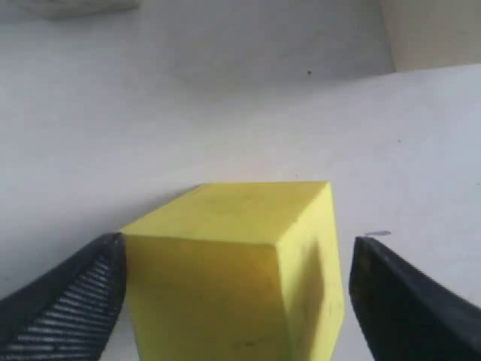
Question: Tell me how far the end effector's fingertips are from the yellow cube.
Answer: 0.8 inches

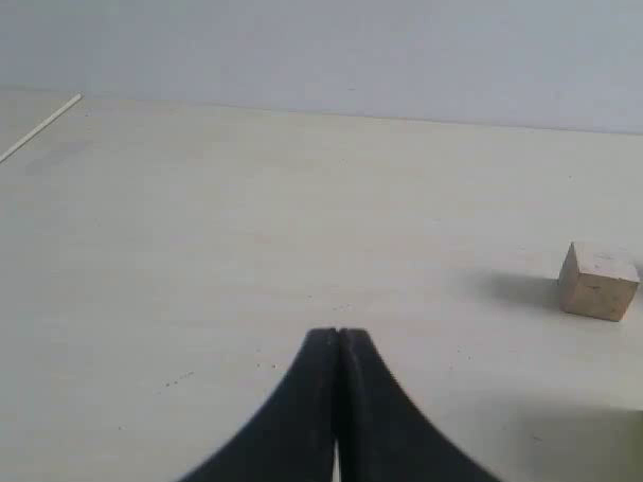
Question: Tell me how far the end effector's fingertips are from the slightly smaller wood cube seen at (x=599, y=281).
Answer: 12.1 inches

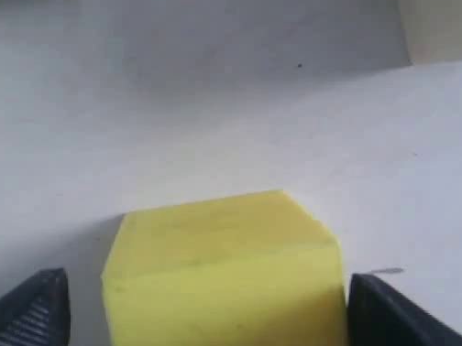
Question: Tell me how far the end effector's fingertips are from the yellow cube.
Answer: 0.5 inches

